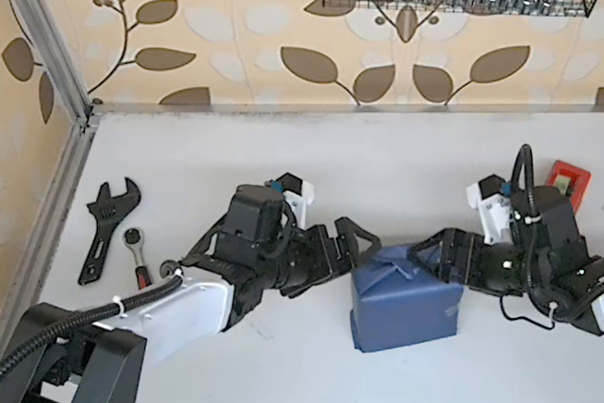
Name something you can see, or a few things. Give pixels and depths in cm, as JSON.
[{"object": "black adjustable wrench", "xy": [109, 207], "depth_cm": 108.0}]
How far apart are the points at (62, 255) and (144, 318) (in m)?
0.581
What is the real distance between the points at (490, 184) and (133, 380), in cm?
52.1
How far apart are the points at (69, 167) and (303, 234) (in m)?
0.605
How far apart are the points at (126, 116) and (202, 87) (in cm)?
14.7
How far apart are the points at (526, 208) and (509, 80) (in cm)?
54.0
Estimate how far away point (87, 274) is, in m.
1.018
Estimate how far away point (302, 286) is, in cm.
84.2
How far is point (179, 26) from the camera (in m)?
1.124
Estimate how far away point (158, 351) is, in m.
0.558
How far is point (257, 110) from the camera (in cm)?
124.5
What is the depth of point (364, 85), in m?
1.224
